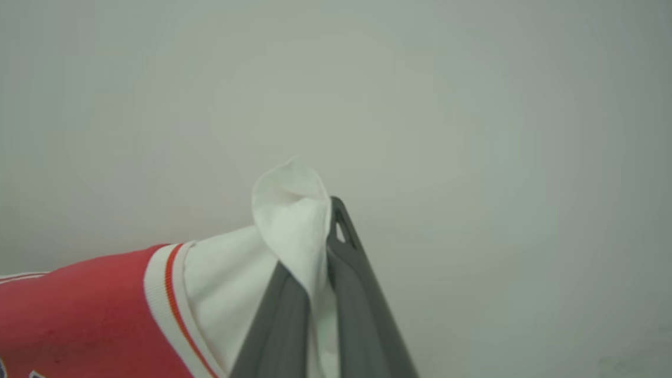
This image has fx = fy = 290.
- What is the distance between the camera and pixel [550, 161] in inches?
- Looks like 10.5 inches.
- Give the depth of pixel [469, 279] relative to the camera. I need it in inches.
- It's roughly 11.9 inches from the lens.
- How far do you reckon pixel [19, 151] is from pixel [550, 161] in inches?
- Close to 20.6 inches.
